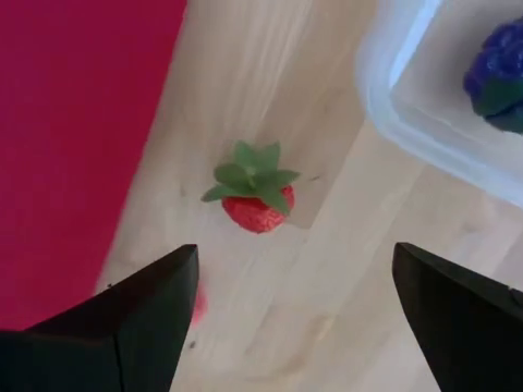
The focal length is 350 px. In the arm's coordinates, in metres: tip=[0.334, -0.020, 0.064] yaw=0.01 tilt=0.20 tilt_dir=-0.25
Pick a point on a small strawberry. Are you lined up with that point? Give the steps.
Small strawberry: at (253, 190)
Going straight down, the gripper lands at: (265, 198)
Error right in the image ≈ -0.004 m
Error up in the image ≈ 0.003 m
Image right, in the arm's axes = (cos(yaw), sin(yaw)) = (cos(0.01), sin(0.01)) = (1.000, 0.010)
Image up, in the arm's axes = (-sin(yaw), cos(yaw)) = (-0.010, 1.000)
Move = error right · image right + error up · image up = -0.004 · (1.000, 0.010) + 0.003 · (-0.010, 1.000) = (-0.004, 0.003) m
Goal = tip + move = (0.334, -0.020) + (-0.004, 0.003) = (0.330, -0.017) m
Distance to move = √((-0.004)² + 0.003²) = 0.005 m
Lined up (within 0.02 m)? 0.005 < 0.02, so yes
